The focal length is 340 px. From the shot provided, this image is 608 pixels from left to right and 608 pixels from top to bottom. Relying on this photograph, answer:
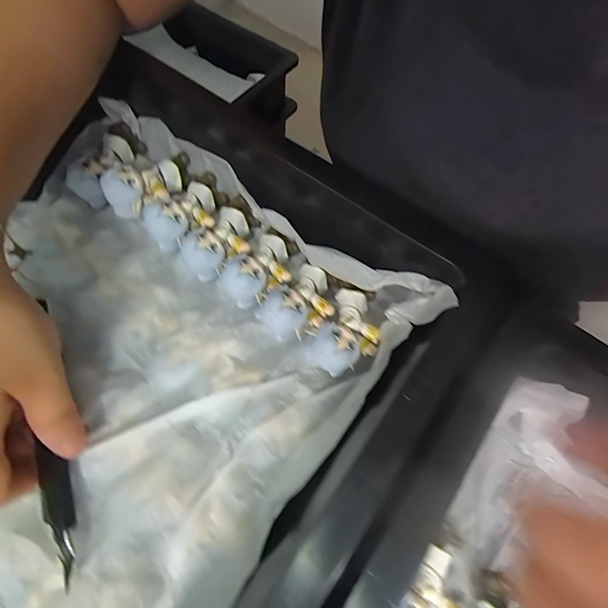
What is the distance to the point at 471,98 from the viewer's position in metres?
0.168

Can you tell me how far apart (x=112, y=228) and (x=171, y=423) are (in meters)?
0.144

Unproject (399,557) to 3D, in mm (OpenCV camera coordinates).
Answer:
(35, 93, 124)

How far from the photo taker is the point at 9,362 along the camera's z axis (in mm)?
137

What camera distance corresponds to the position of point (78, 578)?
0.162m

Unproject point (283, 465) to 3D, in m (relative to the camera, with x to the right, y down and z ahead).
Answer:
(-0.011, 0.087, 0.183)

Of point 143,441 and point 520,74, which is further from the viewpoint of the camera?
point 143,441

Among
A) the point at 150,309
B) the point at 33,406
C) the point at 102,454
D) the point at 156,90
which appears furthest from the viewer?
the point at 156,90

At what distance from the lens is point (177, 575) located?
16.5 cm

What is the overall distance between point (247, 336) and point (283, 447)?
0.070 metres

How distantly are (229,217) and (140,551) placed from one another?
197mm

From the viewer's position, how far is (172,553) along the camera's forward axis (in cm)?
16.9

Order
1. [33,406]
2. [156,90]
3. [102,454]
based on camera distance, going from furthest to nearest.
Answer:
[156,90] → [102,454] → [33,406]

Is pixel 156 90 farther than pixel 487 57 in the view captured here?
Yes

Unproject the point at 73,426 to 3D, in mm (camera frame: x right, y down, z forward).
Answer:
(-114, 61, 167)

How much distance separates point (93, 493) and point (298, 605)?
12.5 centimetres

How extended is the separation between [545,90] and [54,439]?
11.00 inches

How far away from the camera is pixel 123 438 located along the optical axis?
0.184m

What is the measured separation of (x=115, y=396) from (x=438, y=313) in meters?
0.183

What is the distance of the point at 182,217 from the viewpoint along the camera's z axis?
22.2 cm

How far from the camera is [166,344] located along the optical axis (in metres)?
0.208

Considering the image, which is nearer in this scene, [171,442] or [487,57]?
[487,57]

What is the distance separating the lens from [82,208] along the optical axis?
0.808 feet
